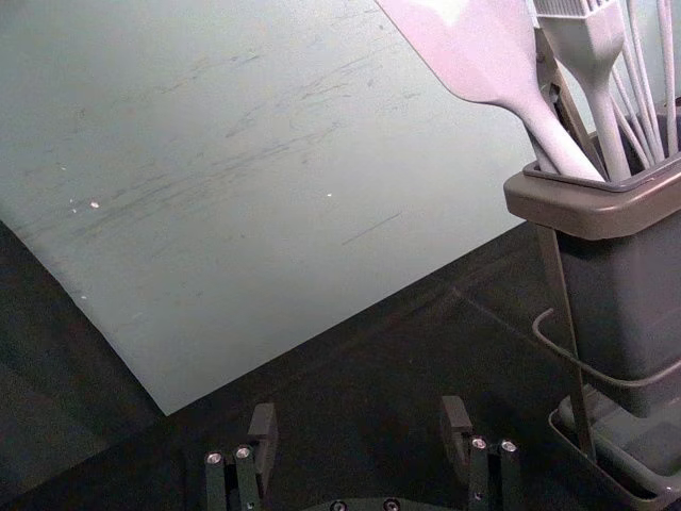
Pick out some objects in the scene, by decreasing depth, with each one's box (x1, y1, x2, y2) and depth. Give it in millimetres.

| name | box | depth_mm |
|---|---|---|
| dark gray utensil holder | [504, 154, 681, 416] | 197 |
| white basting brush | [534, 0, 631, 181] | 166 |

